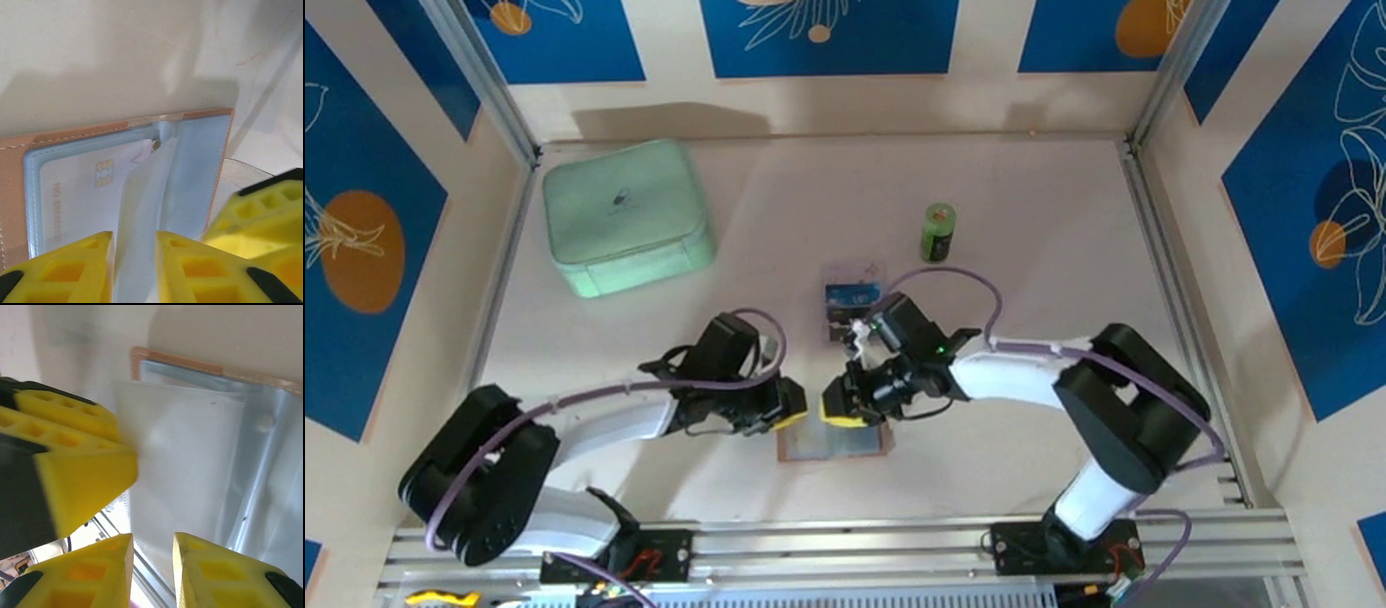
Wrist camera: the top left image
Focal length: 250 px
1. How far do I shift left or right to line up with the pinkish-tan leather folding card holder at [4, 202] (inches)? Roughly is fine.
Left 2 inches
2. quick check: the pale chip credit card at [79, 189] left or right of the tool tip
Left
